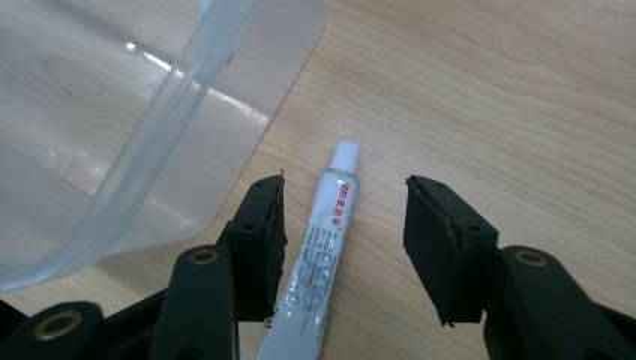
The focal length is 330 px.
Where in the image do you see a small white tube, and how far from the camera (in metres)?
(318, 248), 0.167 metres

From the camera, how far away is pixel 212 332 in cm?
5.0

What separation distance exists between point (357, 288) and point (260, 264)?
116 mm

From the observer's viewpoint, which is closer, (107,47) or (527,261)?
(527,261)

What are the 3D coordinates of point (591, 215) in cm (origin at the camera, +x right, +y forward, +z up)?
(15.0, 17.7, -2.0)

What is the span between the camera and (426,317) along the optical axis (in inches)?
6.84

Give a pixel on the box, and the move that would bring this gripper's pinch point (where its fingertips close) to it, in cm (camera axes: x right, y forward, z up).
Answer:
(128, 128), offset (-12.1, 8.1, 3.7)

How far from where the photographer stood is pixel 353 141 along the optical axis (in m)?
0.188

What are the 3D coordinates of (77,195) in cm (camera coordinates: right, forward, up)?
(-14.0, 18.9, -0.9)

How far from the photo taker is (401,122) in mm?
188

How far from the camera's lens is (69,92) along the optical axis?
0.197 m

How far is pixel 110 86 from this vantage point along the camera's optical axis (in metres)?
0.197

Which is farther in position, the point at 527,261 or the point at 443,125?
the point at 443,125

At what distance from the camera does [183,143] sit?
19.1cm

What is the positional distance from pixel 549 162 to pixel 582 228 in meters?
0.039

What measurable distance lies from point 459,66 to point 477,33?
0.078ft

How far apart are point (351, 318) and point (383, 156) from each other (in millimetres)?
91

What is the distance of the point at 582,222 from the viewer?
0.177 metres
